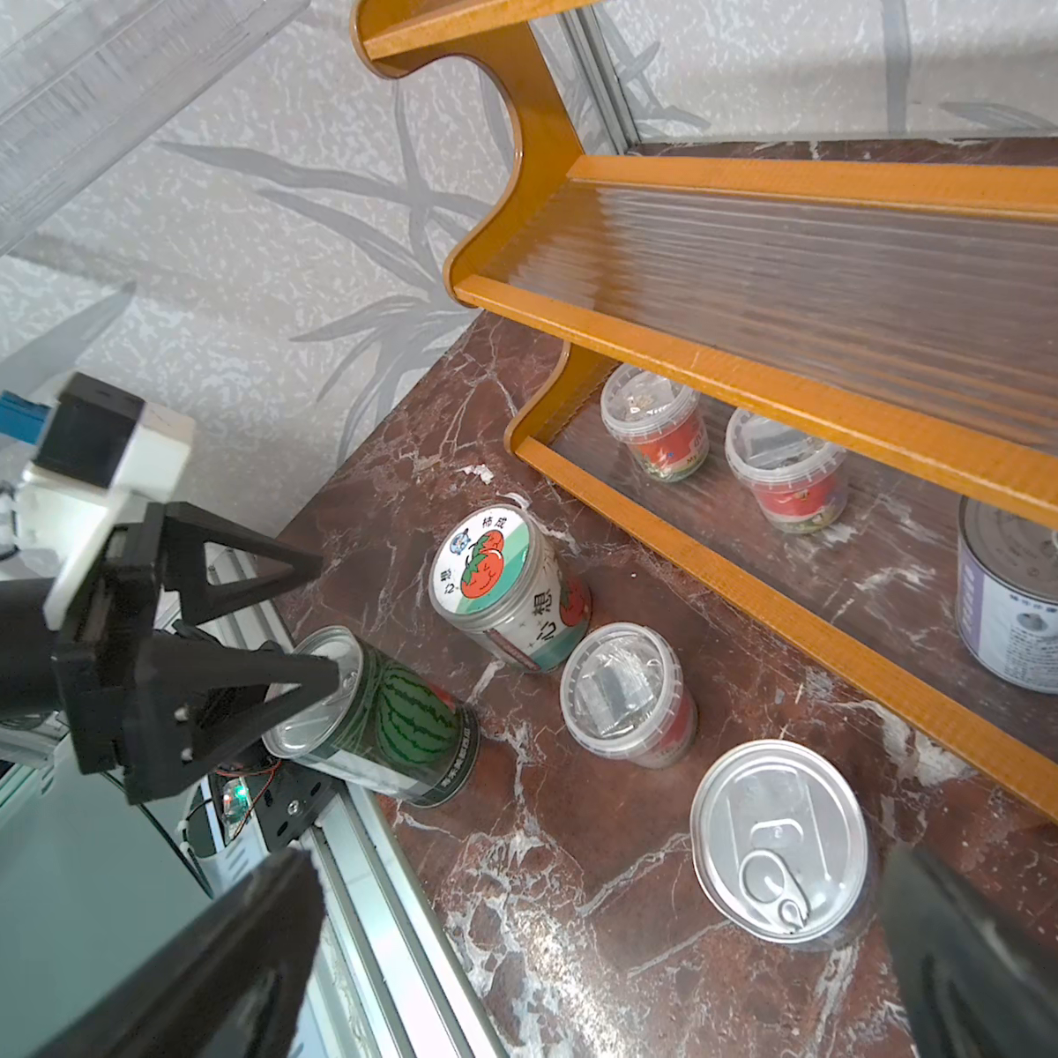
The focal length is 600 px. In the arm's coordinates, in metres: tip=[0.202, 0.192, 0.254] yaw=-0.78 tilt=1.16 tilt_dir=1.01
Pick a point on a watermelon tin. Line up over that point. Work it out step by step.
Watermelon tin: at (402, 723)
Where the gripper would land: (839, 967)
Error right in the image ≈ -0.219 m
Error up in the image ≈ 0.116 m
Image right, in the arm's axes = (cos(yaw), sin(yaw)) = (cos(-0.78), sin(-0.78)) = (0.711, -0.703)
Image up, in the arm's axes = (-sin(yaw), cos(yaw)) = (0.703, 0.711)
Move = error right * image right + error up * image up = -0.219 * (0.711, -0.703) + 0.116 * (0.703, 0.711) = (-0.074, 0.236) m
New position = tip + move = (0.202, 0.192) + (-0.074, 0.236) = (0.128, 0.428) m
Distance to move = sqrt((-0.074)^2 + 0.236^2) = 0.247 m
Lined up to begin with (within 0.02 m)? 0.247 >= 0.02, so no
